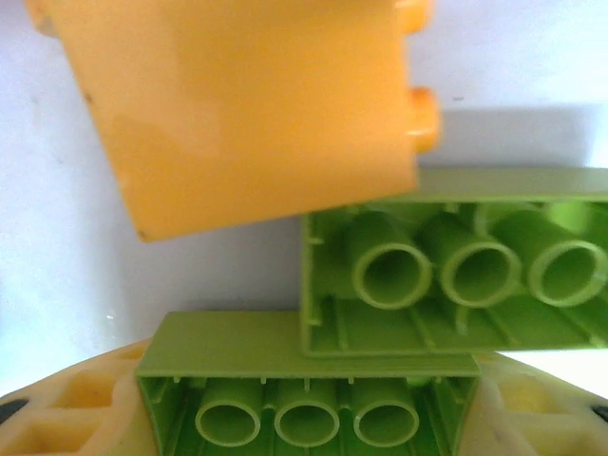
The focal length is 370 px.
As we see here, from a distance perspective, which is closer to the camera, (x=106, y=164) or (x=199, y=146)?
(x=199, y=146)

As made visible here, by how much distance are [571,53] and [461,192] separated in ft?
0.127

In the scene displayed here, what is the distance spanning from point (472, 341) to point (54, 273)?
93 millimetres

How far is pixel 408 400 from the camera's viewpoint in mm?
75

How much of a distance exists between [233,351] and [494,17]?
8.1cm

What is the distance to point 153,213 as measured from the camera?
4.9cm

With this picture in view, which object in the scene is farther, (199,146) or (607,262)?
(607,262)

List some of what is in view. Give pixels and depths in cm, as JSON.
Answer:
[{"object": "green brick", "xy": [304, 365], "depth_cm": 7.0}]

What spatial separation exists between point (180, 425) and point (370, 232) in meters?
0.060

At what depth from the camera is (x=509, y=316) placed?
3.01 inches

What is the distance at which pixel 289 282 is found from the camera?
0.292ft

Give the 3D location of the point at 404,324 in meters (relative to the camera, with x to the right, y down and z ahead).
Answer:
(0.021, 0.020, 0.075)

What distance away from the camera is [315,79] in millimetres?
43

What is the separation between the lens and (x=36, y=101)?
0.072 meters

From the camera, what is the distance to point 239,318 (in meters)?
0.083

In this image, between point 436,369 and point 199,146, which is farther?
point 436,369

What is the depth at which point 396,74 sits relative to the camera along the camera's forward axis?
0.043 metres

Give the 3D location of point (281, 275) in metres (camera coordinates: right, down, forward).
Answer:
(-0.005, 0.011, 0.088)
